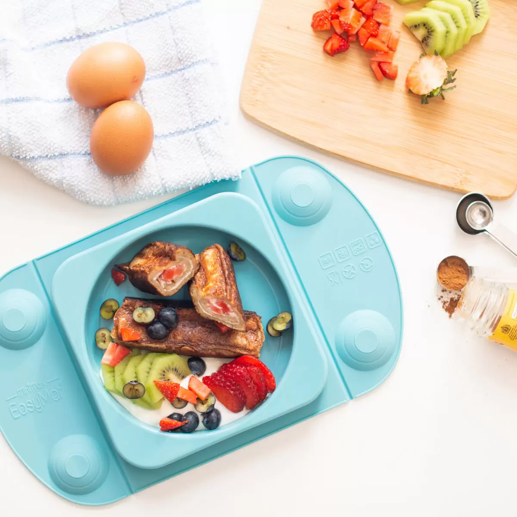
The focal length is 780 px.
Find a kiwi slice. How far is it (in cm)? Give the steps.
Position in the image: (145, 372)
Edge pixels: (145, 402), (146, 353)
Span in the image = √((146 - 145)² + (402 - 353)²) = 49 px
Actual span ≈ 3.6 cm
Distance from the camera = focal length · actual span / span in the image = 780 · 3.6 / 49 = 57.3 cm
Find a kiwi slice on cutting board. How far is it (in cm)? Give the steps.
Position in the image: (447, 32)
Edge pixels: (440, 10), (453, 53)
Span in the image = √((453 - 440)² + (53 - 10)²) = 45 px
Actual span ≈ 3.3 cm
Distance from the camera = focal length · actual span / span in the image = 780 · 3.3 / 45 = 57.2 cm
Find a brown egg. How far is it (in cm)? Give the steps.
Position in the image: (105, 74)
Edge pixels: (68, 90), (142, 60)
Span in the image = √((142 - 68)² + (90 - 60)²) = 80 px
Actual span ≈ 5.8 cm
Distance from the camera = focal length · actual span / span in the image = 780 · 5.8 / 80 = 56.5 cm
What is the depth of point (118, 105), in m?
0.565
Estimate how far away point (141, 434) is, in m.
0.567
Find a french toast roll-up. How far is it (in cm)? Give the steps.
Position in the image: (189, 331)
Edge pixels: (113, 320), (263, 342)
Span in the image = √((263 - 113)² + (342 - 320)²) = 152 px
Actual span ≈ 11.3 cm
Distance from the camera = focal length · actual span / span in the image = 780 · 11.3 / 152 = 58.0 cm
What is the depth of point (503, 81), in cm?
60.9
